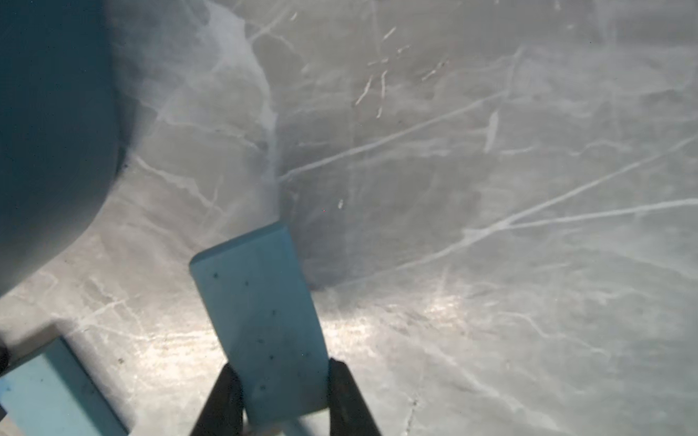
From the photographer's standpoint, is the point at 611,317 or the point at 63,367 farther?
the point at 611,317

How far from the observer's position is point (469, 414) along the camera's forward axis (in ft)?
0.459

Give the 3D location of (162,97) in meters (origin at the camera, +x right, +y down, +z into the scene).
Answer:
(-0.057, -0.034, 0.098)

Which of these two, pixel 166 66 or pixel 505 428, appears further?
pixel 505 428

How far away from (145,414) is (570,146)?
0.166 meters

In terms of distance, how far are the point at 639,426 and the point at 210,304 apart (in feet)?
0.500

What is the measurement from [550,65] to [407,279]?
0.239 feet

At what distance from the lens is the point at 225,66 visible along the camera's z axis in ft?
0.322

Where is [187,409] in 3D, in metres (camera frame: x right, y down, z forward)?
(-0.059, 0.065, 0.127)

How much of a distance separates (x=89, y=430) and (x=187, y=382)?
1.37 inches

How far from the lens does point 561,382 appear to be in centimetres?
14.0

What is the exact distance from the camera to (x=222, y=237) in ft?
0.368

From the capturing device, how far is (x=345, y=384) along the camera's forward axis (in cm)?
8.8

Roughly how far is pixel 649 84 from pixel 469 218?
0.061 meters

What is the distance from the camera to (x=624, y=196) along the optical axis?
0.125 meters

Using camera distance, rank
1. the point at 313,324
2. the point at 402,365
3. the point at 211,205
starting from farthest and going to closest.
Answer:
the point at 402,365 > the point at 211,205 > the point at 313,324

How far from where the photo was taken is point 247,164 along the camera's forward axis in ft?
0.351

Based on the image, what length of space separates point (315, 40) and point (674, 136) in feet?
0.358

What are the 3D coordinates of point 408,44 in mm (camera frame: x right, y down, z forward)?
(17, -48, 104)

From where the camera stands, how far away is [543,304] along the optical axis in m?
0.132

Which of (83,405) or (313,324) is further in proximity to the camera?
(83,405)

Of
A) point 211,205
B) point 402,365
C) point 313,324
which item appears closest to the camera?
point 313,324

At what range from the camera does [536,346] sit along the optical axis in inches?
5.34
